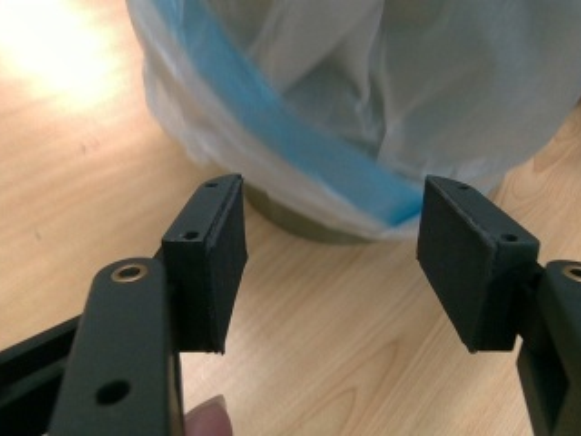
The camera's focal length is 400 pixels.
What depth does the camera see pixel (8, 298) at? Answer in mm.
Measured from the camera, pixel (8, 298) is 237 mm away.

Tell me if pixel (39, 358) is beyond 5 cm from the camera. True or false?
True

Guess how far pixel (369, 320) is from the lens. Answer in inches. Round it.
The distance from the camera to pixel (369, 320) is 10 in.

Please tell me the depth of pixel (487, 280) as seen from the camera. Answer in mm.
Pixel (487, 280) appears at a camera distance of 76 mm.

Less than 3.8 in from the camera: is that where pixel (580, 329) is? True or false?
True

